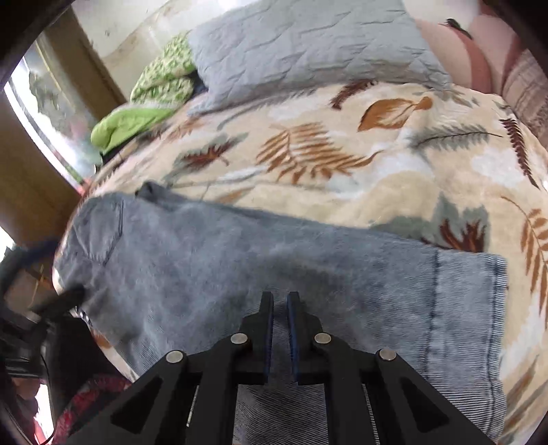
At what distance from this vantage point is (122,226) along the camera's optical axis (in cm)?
22.6

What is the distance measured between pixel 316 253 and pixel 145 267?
0.559 feet

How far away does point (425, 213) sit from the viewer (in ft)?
0.443

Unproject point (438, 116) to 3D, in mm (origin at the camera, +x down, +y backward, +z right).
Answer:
(-203, -221, 261)

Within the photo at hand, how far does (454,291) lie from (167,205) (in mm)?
288

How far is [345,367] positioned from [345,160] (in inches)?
8.42

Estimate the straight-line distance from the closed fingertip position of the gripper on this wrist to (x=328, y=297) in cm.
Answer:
3.1

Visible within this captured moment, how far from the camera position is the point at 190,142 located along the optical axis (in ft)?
1.223

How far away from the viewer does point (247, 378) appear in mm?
66

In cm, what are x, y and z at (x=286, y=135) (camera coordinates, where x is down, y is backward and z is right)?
(-15.5, -28.0, 1.3)

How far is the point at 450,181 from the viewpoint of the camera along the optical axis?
0.160 metres

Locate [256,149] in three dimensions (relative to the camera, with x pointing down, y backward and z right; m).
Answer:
(-0.131, -0.278, -0.031)

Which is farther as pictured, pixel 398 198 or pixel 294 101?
pixel 294 101

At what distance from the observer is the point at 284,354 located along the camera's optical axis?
108 millimetres

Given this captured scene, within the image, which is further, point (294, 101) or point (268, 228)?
point (294, 101)

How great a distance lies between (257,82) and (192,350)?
0.485m

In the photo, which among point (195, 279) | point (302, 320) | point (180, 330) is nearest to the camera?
point (302, 320)

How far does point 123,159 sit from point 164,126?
17.2cm

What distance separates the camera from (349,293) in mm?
122

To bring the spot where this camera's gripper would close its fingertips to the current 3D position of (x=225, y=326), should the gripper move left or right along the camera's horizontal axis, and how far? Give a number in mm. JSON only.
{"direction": "left", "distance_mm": 36}

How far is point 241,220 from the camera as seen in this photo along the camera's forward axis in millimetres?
174

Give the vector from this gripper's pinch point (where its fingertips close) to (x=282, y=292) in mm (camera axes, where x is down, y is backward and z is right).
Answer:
(-5, 0, 2)

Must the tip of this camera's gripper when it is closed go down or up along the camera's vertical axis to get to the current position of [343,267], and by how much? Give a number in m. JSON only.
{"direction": "up", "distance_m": 0.019}

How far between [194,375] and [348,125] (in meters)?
0.318

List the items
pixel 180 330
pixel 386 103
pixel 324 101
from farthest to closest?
pixel 324 101, pixel 386 103, pixel 180 330

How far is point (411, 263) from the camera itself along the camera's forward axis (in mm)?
120

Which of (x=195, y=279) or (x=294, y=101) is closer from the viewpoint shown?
(x=195, y=279)
